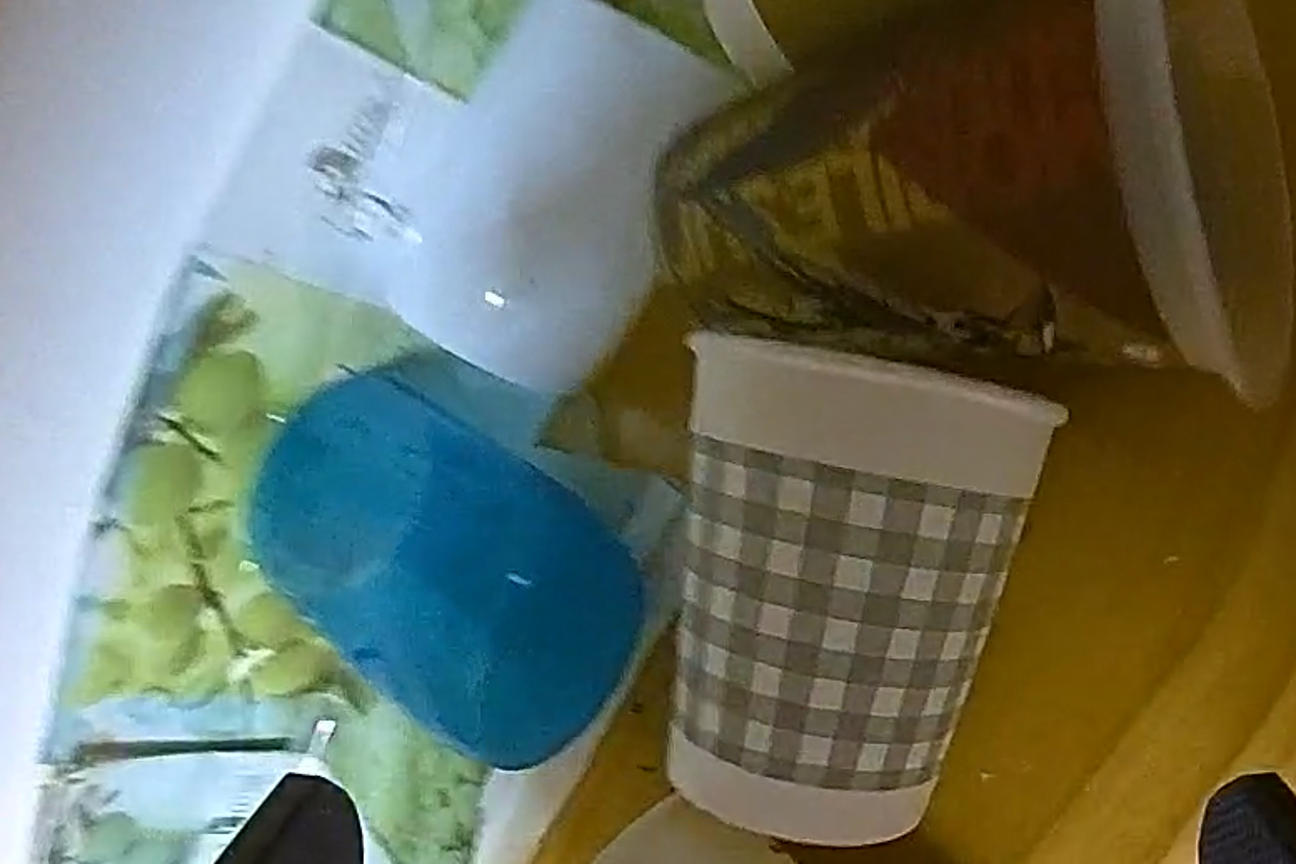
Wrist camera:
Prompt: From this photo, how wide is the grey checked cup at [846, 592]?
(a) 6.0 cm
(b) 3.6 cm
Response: a

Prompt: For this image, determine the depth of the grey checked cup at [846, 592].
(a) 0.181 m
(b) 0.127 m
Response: a

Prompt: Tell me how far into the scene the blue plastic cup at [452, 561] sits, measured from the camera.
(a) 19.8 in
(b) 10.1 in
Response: b

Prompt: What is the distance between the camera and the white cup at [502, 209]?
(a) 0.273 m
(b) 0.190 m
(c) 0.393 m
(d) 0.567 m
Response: a

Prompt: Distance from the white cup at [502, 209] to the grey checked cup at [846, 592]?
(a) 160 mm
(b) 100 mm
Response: a

